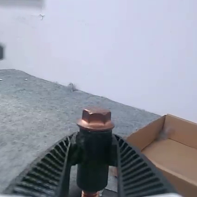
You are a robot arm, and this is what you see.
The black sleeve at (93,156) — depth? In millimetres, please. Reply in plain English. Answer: The depth of the black sleeve at (93,156) is 113 millimetres.
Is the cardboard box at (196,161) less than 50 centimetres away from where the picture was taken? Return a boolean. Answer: true
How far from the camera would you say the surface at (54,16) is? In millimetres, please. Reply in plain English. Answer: The surface at (54,16) appears at a camera distance of 578 millimetres.
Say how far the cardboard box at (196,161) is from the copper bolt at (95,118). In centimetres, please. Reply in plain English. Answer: Straight-line distance, the cardboard box at (196,161) to the copper bolt at (95,118): 25.9 centimetres.
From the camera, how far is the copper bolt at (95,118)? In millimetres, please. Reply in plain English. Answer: The copper bolt at (95,118) sits 112 millimetres from the camera.
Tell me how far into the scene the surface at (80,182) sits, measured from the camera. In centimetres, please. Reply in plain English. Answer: The surface at (80,182) sits 12.0 centimetres from the camera.
